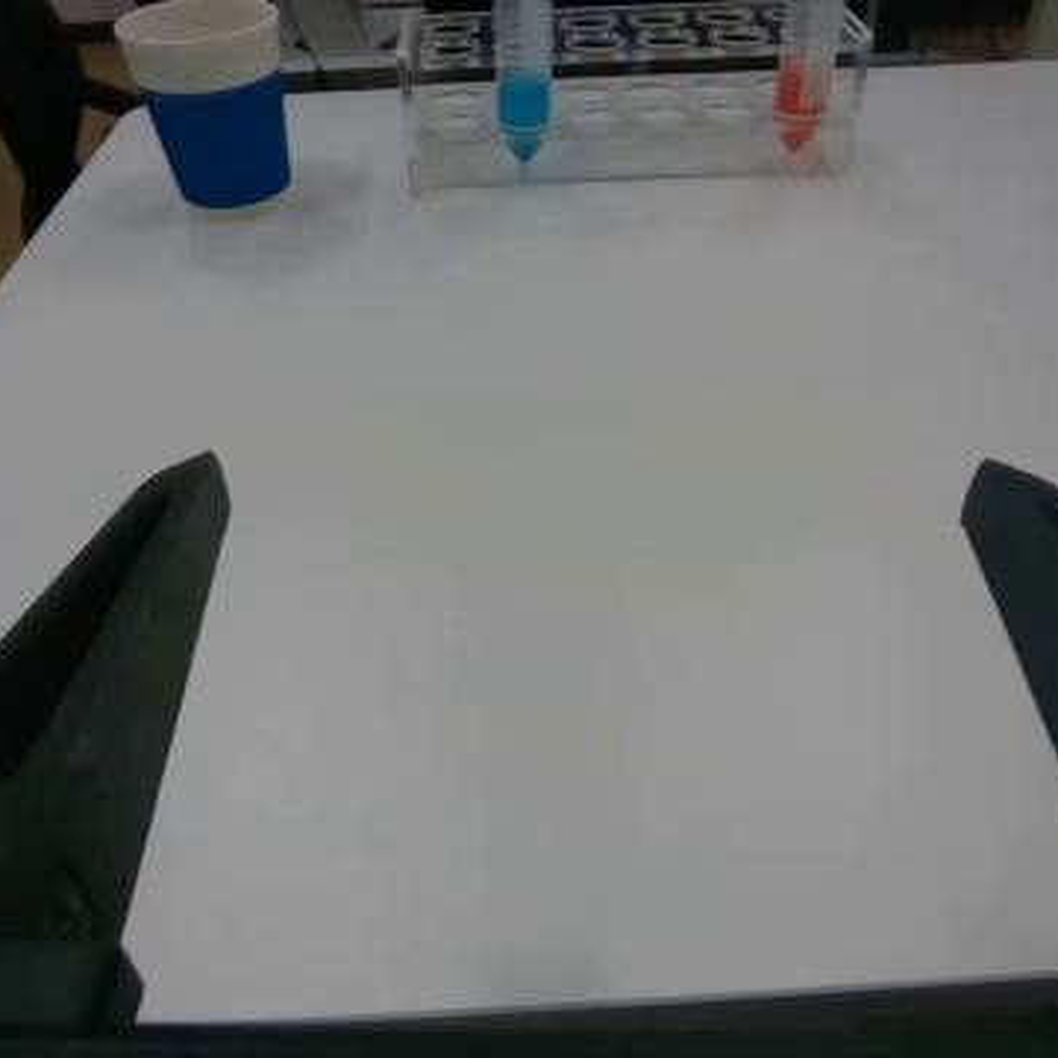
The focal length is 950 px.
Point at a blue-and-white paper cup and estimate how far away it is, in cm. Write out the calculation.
Position in the image: (201, 48)
Edges: (148, 108), (280, 98)
Span in pixels = √((280 - 148)² + (108 - 98)²) = 132 px
True span ≈ 6.4 cm
Distance from the camera = focal length · true span / span in pixels = 950 · 6.4 / 132 = 46.1 cm
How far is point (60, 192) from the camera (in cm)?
79.0
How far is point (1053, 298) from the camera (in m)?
0.42
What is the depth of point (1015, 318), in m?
0.41
